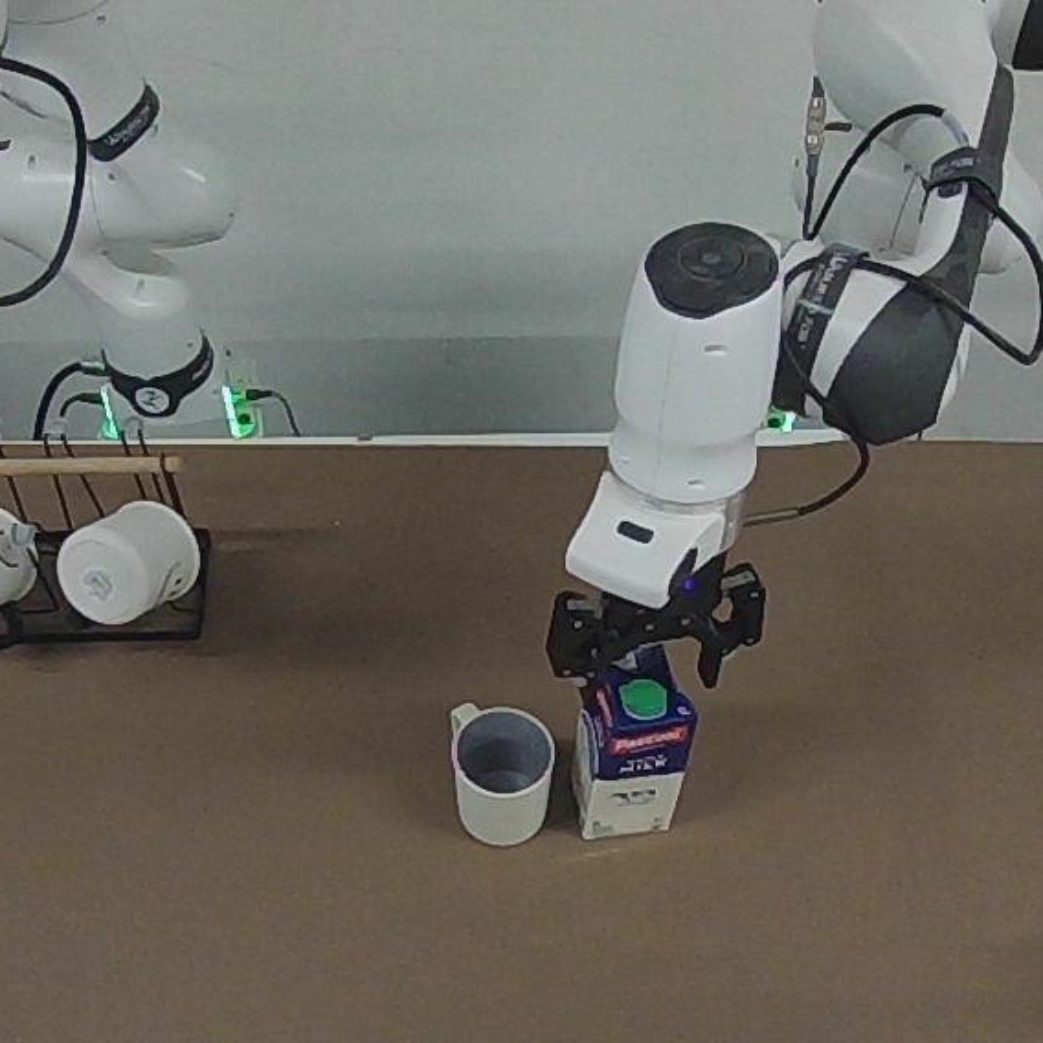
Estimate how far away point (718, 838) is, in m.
0.970
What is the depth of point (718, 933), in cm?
92.1
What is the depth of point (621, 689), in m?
0.823
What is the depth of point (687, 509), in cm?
64.8
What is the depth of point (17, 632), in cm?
106.2
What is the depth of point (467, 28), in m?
1.486
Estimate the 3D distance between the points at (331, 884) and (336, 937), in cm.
4.8
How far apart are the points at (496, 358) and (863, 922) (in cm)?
128.9
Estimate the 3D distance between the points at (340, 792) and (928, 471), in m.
0.721
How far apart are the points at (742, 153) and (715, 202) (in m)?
0.085
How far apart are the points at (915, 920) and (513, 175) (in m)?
1.226
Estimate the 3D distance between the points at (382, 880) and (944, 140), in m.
0.673
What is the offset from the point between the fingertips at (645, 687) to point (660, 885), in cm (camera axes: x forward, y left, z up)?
11.0, -2.5, -16.9
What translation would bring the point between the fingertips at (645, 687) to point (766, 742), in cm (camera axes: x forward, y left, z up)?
19.4, -13.2, -5.5
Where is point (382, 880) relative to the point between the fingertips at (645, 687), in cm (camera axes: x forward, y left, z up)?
11.0, 20.7, -16.4
